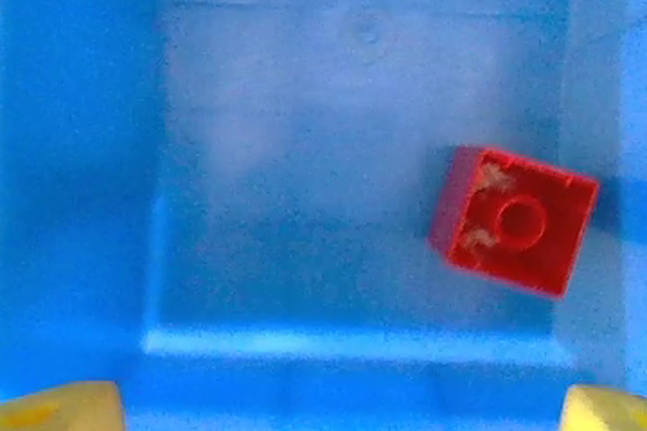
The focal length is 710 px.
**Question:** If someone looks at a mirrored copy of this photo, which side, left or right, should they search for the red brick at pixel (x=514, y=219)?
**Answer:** Left

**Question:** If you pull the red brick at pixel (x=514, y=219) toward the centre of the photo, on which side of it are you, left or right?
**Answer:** Left

